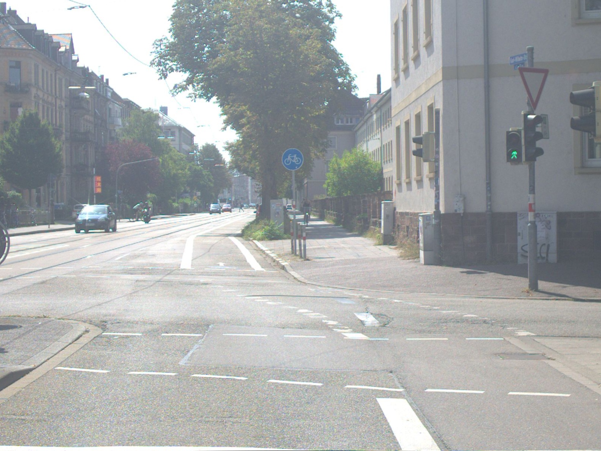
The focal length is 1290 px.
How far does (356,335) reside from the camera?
15.2 meters

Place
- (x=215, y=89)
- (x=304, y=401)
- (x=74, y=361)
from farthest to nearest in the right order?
(x=215, y=89) → (x=74, y=361) → (x=304, y=401)

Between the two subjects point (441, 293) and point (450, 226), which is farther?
point (450, 226)

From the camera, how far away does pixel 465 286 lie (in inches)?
927

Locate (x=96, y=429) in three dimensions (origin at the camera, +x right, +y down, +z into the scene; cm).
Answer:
(-139, 138, 877)

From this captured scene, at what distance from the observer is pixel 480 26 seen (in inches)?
1051

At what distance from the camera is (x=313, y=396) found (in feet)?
34.4

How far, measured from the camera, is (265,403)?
992 centimetres

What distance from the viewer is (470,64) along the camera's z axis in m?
26.8

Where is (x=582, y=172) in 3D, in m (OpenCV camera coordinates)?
(5.73, -1.07, 26.10)

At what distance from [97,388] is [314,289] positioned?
41.3 ft

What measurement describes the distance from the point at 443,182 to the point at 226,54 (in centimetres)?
3617

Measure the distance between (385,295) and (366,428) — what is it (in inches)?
497

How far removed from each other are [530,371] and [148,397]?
12.9 feet

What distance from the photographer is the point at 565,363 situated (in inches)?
503

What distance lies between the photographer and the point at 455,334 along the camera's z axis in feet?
50.8

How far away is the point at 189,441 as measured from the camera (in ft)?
27.4

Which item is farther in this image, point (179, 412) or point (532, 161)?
point (532, 161)

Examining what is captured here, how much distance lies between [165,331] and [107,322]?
1.07 meters

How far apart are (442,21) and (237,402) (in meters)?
19.6

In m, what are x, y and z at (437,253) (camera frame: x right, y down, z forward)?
(2.92, 0.59, 27.51)

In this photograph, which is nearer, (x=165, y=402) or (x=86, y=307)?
(x=165, y=402)

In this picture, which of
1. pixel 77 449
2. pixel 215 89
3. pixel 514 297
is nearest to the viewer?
pixel 77 449
